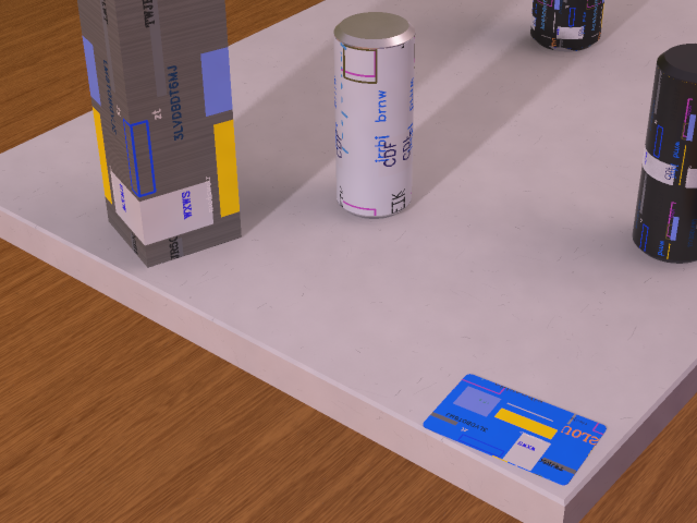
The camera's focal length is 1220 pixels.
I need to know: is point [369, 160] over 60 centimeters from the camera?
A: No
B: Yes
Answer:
B
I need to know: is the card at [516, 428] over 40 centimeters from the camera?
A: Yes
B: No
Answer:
A
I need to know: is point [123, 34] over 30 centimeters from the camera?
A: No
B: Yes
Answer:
B
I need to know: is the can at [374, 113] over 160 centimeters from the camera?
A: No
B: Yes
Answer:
A
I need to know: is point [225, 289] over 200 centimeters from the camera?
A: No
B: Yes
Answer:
A
